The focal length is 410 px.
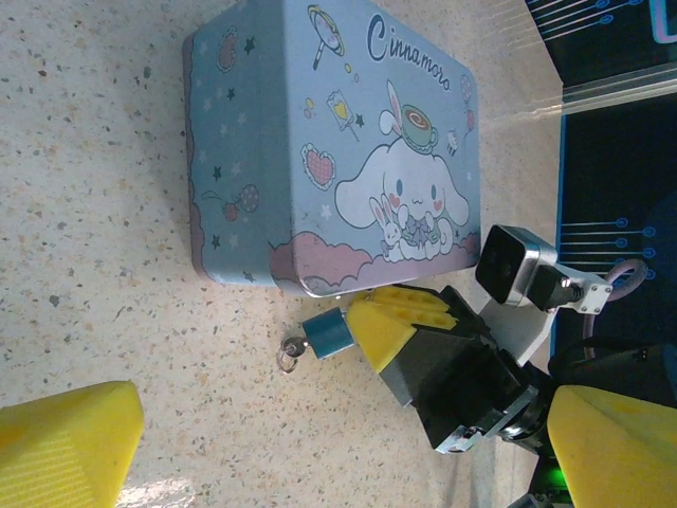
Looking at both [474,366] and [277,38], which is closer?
[277,38]

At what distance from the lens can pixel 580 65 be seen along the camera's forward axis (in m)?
0.738

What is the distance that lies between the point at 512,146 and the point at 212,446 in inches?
20.35

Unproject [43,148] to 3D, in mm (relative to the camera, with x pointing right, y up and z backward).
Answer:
(-111, 40, -154)

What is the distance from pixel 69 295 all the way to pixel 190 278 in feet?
0.171

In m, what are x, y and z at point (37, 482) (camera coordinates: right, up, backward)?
(-0.047, -0.036, -0.064)

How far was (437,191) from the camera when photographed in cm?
23.2

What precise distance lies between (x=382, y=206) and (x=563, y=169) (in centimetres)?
74.1

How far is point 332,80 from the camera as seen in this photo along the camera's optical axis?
0.546ft

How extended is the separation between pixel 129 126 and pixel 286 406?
0.563ft

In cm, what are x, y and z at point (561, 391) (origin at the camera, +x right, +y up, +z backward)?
(4.8, -3.0, -8.8)

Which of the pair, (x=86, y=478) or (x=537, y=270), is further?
(x=537, y=270)

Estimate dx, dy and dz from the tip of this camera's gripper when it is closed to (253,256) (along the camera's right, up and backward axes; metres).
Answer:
(-0.036, 0.033, -0.074)

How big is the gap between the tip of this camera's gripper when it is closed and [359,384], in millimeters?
212

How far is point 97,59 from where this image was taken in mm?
168

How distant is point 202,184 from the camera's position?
18.9 centimetres

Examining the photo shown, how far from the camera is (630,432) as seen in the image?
68 millimetres

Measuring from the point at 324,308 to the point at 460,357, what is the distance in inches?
3.52

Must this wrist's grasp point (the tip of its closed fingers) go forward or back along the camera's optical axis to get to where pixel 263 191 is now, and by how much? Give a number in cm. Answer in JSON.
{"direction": "forward", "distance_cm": 6.8}

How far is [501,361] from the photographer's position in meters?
0.243

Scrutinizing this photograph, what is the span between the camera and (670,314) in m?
0.649

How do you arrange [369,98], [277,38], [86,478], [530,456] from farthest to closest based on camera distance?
[530,456]
[369,98]
[277,38]
[86,478]

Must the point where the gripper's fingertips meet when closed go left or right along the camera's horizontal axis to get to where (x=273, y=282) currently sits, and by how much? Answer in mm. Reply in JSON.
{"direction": "left", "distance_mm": 27}

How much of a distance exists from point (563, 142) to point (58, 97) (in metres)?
0.854

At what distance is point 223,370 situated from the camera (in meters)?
0.212

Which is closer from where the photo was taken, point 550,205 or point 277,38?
point 277,38

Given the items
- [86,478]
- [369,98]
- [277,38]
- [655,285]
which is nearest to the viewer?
[86,478]
